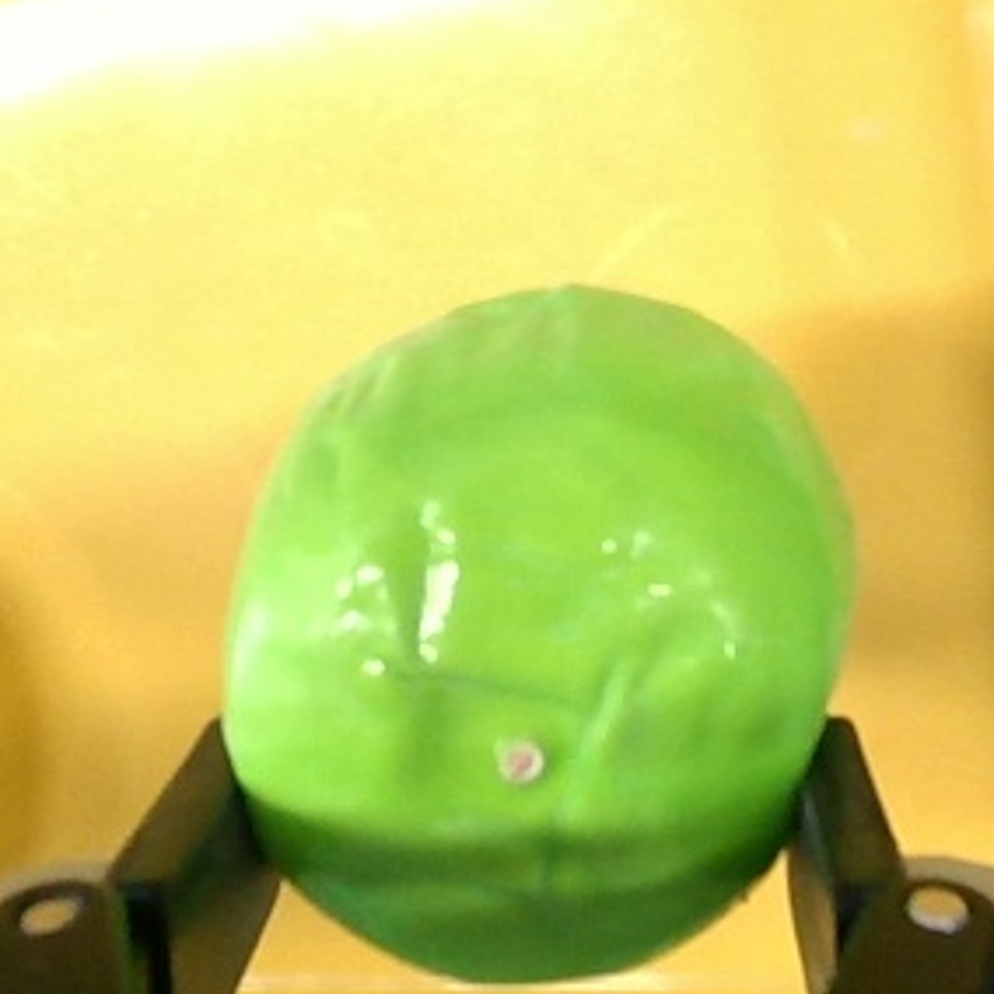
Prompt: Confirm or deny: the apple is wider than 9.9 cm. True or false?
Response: false

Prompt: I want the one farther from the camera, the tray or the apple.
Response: the tray

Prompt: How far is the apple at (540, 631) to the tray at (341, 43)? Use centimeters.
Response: approx. 16.0 cm

